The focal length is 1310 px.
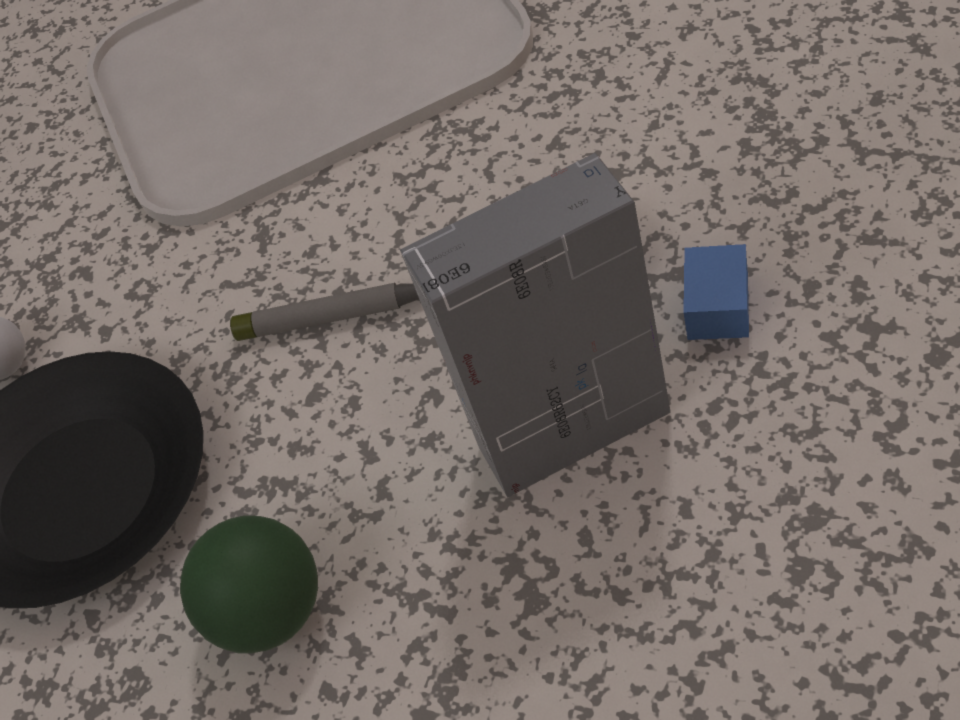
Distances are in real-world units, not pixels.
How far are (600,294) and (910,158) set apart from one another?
267mm

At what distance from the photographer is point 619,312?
60.8 centimetres

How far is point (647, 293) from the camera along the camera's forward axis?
1.989 ft

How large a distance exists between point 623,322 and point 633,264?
3.7 cm

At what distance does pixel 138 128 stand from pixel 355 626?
1.402 ft

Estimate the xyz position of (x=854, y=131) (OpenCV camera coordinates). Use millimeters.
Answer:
(222, -135, 775)

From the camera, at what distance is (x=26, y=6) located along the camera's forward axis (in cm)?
103.1

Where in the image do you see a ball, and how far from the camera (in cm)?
(249,584), 61.0 cm

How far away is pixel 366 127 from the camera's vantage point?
33.95 inches

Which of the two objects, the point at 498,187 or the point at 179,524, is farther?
the point at 498,187

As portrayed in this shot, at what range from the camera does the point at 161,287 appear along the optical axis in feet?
2.693

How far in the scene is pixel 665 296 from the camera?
0.734 m

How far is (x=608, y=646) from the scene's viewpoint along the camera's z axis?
2.036ft

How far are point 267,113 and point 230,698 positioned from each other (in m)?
0.415

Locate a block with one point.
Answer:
(716, 292)

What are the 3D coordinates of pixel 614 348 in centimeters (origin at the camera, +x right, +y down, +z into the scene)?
(6.4, -0.5, 62.6)

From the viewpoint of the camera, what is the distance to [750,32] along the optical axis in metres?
0.843

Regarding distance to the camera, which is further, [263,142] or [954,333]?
[263,142]

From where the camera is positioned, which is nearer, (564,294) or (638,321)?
(564,294)
